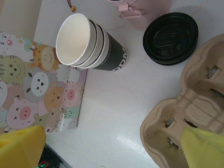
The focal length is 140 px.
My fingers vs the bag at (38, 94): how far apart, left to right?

Close to 15.6 cm to the left.

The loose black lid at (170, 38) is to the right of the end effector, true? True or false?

True

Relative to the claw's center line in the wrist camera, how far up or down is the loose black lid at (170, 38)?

Move 3.4 cm up.

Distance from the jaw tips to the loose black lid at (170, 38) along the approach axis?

Close to 19.4 cm.

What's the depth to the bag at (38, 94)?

Maybe 28.8 cm.

